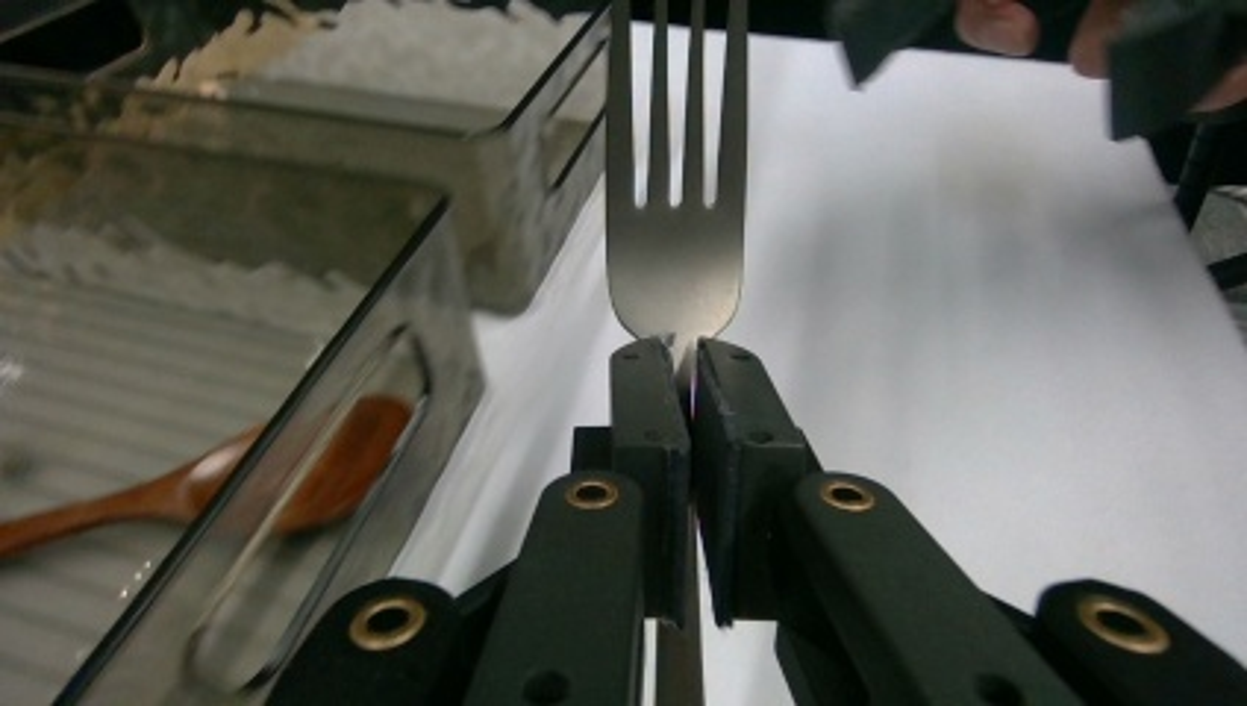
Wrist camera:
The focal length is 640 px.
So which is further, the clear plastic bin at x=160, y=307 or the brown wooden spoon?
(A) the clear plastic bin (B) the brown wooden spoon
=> A
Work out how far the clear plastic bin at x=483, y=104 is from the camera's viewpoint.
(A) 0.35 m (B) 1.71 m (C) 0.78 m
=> A
